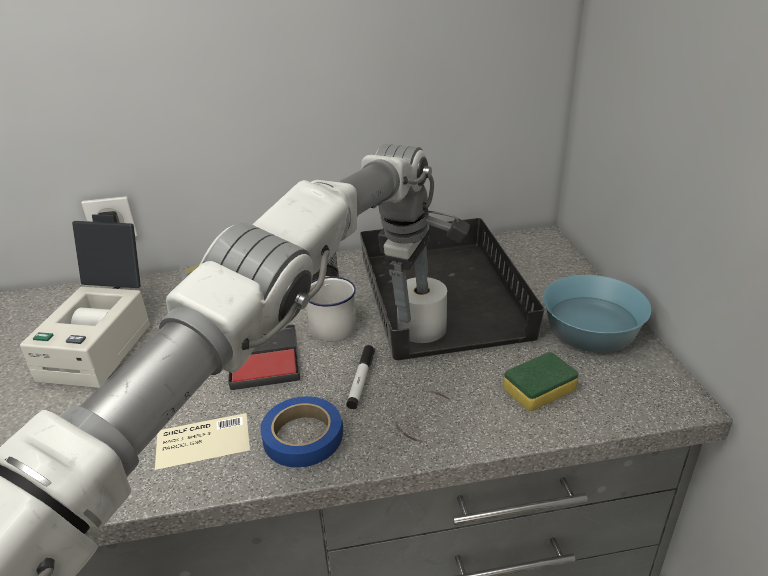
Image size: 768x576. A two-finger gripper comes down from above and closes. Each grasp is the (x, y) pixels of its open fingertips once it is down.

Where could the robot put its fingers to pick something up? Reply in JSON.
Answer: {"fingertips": [[320, 431], [349, 425]]}

